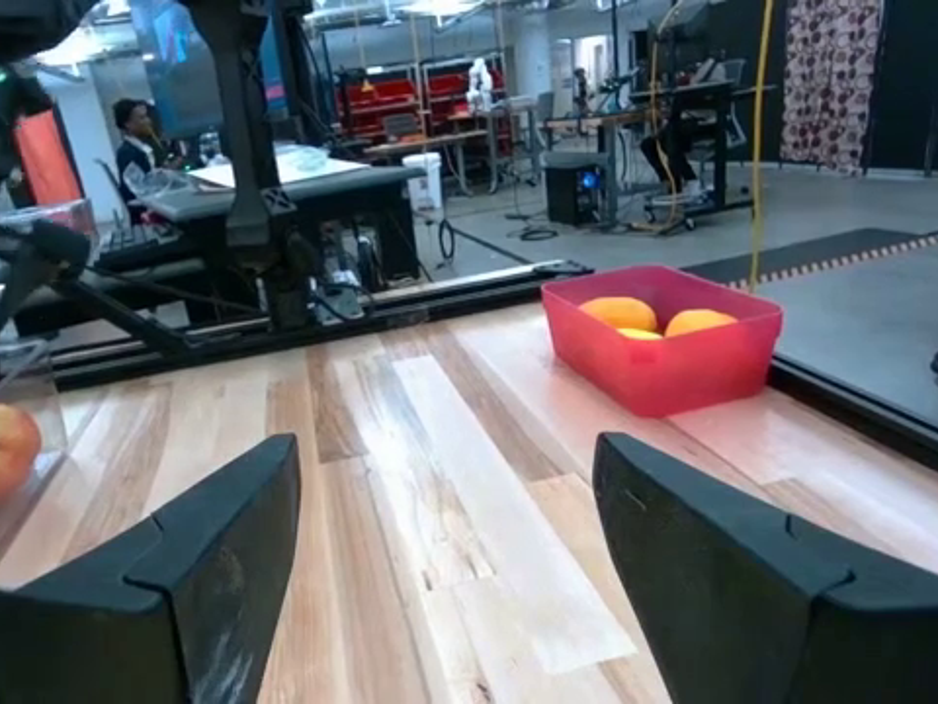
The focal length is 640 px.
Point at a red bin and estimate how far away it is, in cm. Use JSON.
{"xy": [665, 362], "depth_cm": 46.1}
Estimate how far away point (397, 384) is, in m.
0.617
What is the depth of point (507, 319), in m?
0.745
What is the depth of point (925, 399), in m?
2.031
